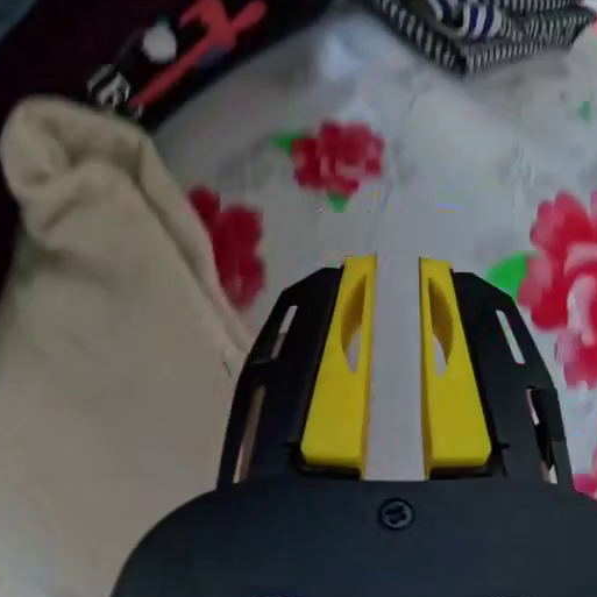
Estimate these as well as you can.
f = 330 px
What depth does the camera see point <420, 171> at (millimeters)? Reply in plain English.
Looking through the camera, point <420, 171> is about 241 mm away.

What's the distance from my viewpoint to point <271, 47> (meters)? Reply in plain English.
In camera coordinates, point <271, 47> has a depth of 0.287 m.

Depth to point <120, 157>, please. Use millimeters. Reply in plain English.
The distance from the camera to point <120, 157> is 219 mm.

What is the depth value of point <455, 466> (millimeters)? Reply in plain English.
The distance from the camera to point <455, 466> is 59 mm.

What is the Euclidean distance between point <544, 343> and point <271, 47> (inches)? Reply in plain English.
Measured in 3D, the distance from point <544, 343> to point <271, 47> is 15.1 in.

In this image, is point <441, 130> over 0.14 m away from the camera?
yes

